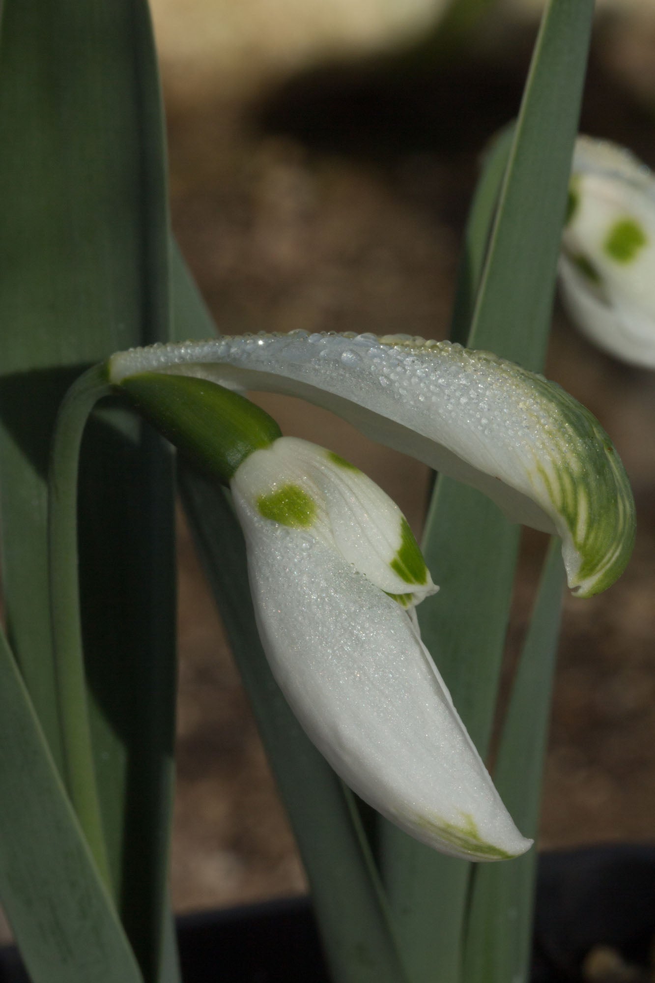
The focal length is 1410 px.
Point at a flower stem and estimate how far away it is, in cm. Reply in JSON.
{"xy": [72, 607], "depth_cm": 10.9}
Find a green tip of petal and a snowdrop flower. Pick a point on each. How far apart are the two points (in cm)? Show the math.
Green tip of petal: at (588, 499), depth ≈ 8.7 cm
Snowdrop flower: at (371, 548), depth ≈ 9.2 cm
Offset in the image plane ≈ 1.4 cm
Depth offset = 9.2 - 8.7 = 0.5 cm
Straight-line distance = sqrt(offset in the image plane^2 + depth offset^2) = sqrt(1.4^2 + 0.5^2) = 1.5 cm
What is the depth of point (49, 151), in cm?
11.3
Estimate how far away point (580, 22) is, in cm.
11.5
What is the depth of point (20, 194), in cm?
11.3
